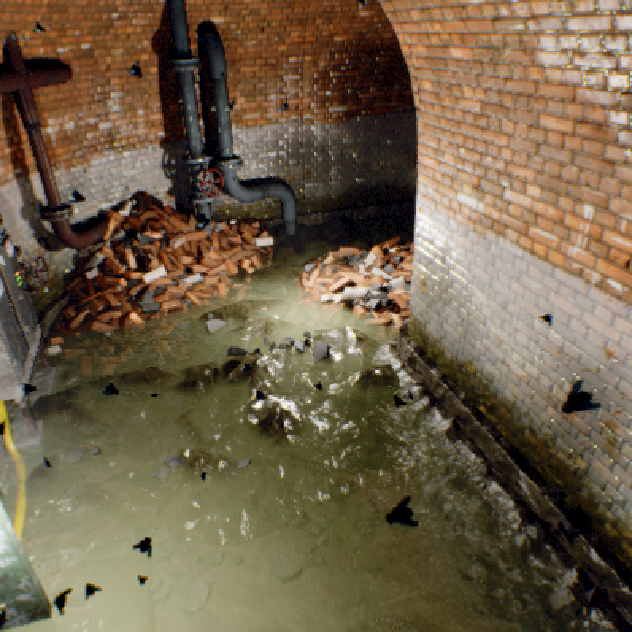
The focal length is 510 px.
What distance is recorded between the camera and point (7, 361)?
4.39 metres

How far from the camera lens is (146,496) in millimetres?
4490

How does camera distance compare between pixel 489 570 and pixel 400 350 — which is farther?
pixel 400 350

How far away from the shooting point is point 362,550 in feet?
13.5

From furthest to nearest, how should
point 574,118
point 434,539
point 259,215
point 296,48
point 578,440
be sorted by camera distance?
1. point 259,215
2. point 296,48
3. point 434,539
4. point 578,440
5. point 574,118

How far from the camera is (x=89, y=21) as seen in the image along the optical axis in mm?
6322

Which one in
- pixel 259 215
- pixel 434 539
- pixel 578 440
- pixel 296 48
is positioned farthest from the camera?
pixel 259 215

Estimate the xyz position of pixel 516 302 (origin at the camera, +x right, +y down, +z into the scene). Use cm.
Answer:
(153, -9, 398)

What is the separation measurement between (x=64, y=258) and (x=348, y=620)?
233 inches

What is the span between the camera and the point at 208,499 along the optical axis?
437 centimetres

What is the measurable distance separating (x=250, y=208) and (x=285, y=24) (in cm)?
298

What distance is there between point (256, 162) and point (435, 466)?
6.46 metres

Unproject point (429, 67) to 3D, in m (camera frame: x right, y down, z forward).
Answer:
(0.91, -2.01, 4.28)

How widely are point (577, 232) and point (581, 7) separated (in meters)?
1.24

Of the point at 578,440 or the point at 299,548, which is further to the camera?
the point at 299,548

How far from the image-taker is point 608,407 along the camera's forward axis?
3.29m

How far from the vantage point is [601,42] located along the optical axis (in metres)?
2.63

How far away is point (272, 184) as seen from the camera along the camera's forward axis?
29.2 feet

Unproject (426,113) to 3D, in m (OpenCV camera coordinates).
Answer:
(0.96, -1.78, 4.64)

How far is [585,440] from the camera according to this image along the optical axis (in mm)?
3526

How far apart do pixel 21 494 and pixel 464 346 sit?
4.19 meters

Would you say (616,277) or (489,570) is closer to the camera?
(616,277)

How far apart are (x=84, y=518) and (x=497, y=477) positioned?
11.8 ft
